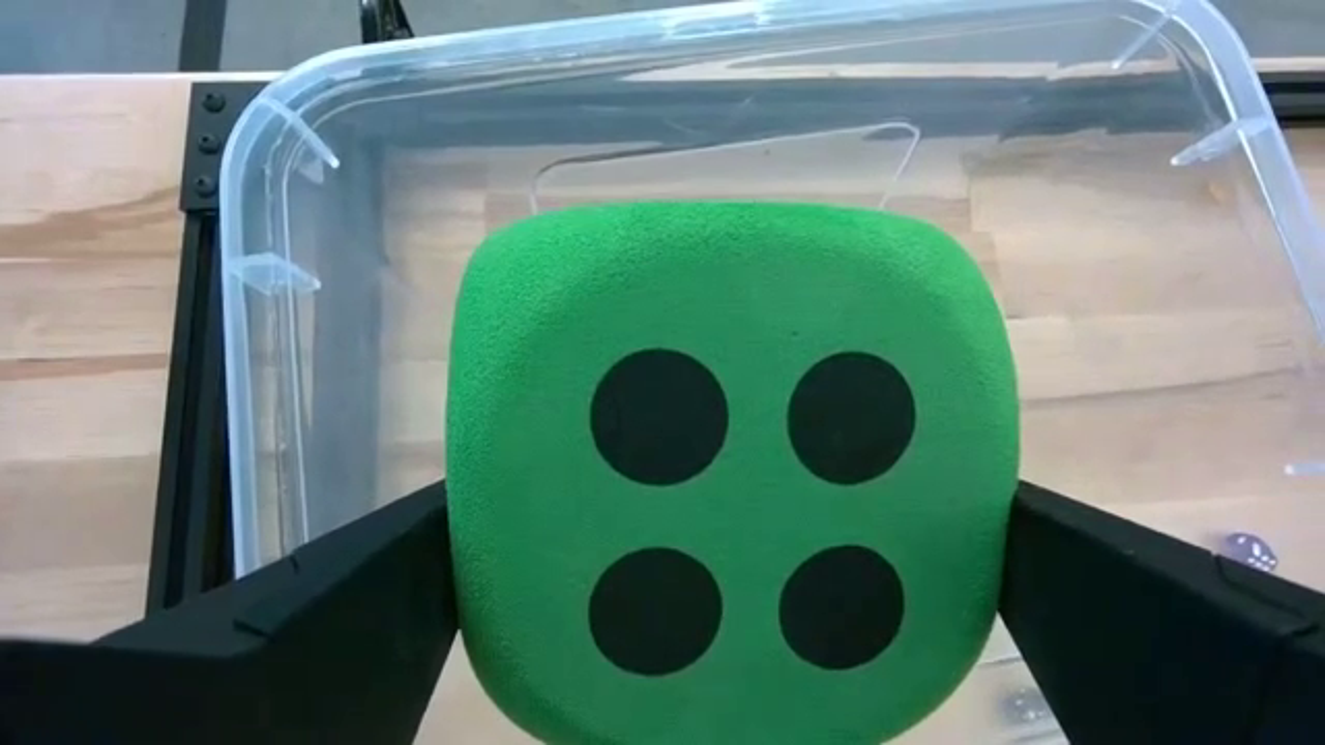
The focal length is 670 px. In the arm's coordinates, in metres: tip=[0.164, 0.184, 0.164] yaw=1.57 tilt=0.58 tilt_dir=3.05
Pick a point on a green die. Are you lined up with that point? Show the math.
Green die: at (729, 526)
Spot straight below the gripper: (730, 494)
Error right in the image ≈ -0.003 m
Error up in the image ≈ -0.005 m
Image right, in the arm's axes = (cos(yaw), sin(yaw)) = (cos(1.57), sin(1.57)) = (0.001, 1.000)
Image up, in the arm's axes = (-sin(yaw), cos(yaw)) = (-1.000, 0.001)
Move = error right × image right + error up × image up = -0.003 × (0.001, 1.000) + (-0.005) × (-1.000, 0.001) = (0.005, -0.003) m
Goal = tip + move = (0.164, 0.184) + (0.005, -0.003) = (0.169, 0.181) m
Distance to move = √(0.005² + (-0.003)²) = 0.006 m
Lined up (within 0.02 m)? 0.006 < 0.02, so yes
